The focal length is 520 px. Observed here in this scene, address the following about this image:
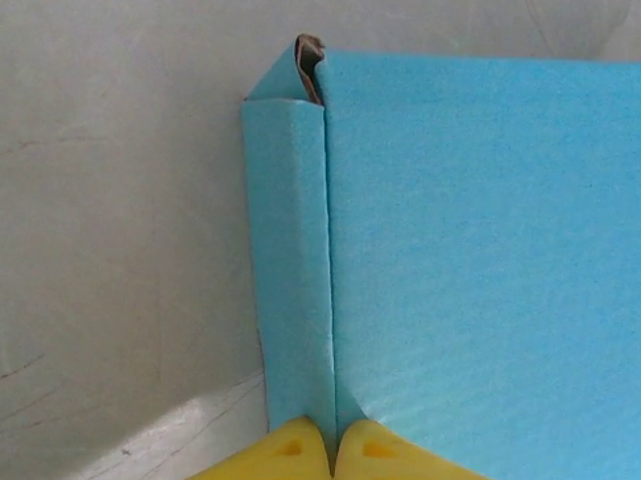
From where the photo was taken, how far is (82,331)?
0.286ft

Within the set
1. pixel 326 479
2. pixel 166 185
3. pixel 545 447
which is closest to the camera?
pixel 326 479

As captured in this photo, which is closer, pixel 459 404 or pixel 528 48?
pixel 459 404

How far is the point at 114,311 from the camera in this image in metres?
0.09

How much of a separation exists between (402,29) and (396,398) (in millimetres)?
77

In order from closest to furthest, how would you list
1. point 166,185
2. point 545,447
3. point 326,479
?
point 326,479 → point 166,185 → point 545,447

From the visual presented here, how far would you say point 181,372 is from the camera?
0.10 meters

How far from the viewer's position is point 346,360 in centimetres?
8.9

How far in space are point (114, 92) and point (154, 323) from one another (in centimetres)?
4.0

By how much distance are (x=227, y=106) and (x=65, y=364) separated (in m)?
0.05

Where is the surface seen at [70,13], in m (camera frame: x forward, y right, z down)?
(0.078, -0.037, -0.034)

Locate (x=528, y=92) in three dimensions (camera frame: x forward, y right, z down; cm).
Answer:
(9.7, 3.9, -2.8)

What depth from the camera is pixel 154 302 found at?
9.3 cm

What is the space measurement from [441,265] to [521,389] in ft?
0.13

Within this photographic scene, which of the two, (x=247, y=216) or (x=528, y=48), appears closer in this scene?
(x=247, y=216)

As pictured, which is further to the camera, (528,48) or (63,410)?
(528,48)

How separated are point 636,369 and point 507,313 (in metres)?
0.05

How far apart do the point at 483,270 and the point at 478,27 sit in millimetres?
64

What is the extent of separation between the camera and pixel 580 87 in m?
0.10

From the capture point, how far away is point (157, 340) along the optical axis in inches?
3.74

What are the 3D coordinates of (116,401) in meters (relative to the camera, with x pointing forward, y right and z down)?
(0.093, -0.037, 0.029)

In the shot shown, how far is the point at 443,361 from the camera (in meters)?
0.10

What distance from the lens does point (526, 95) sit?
9.7 centimetres
